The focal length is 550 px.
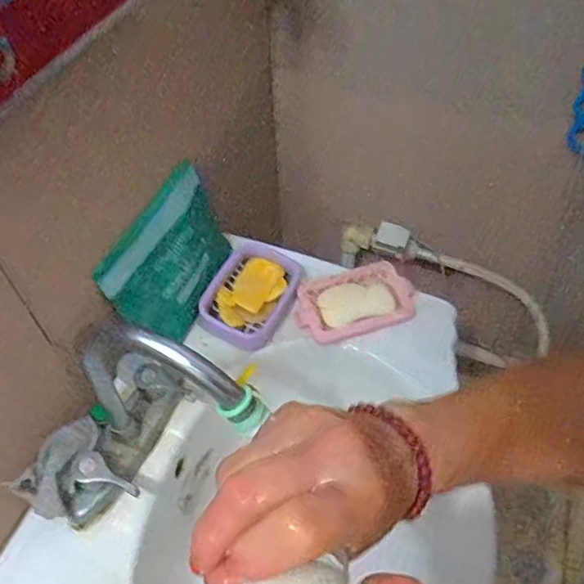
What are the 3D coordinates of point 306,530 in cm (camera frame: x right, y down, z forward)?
(0.5, 8.0, 18.3)

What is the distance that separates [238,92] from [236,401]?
0.575 m

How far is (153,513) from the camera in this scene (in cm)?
52.5

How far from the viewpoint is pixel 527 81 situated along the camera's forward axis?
23.79 inches

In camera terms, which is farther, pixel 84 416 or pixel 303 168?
pixel 303 168

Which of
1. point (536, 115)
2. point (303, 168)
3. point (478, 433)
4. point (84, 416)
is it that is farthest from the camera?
point (303, 168)

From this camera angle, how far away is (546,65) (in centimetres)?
58.1

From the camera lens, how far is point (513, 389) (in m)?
0.320

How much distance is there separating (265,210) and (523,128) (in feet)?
1.448

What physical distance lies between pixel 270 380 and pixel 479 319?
1.588 ft

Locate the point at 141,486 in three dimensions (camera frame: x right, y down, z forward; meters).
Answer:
(-0.147, 0.189, 0.529)

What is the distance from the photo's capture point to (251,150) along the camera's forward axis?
2.866 ft

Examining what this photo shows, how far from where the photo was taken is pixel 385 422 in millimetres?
276

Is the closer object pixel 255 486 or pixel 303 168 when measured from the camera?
pixel 255 486

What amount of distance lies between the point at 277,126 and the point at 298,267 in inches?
10.27

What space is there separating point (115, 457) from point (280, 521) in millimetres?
391

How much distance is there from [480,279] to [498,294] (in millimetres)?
44

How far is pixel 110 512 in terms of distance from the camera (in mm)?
516

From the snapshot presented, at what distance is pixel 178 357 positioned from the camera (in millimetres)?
358

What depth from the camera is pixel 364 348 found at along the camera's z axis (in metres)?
0.651

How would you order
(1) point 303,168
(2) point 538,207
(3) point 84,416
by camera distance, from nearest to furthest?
(3) point 84,416 < (2) point 538,207 < (1) point 303,168

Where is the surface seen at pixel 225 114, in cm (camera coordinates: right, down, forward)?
(-10.3, -27.5, 84.4)

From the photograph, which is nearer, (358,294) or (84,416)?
(84,416)
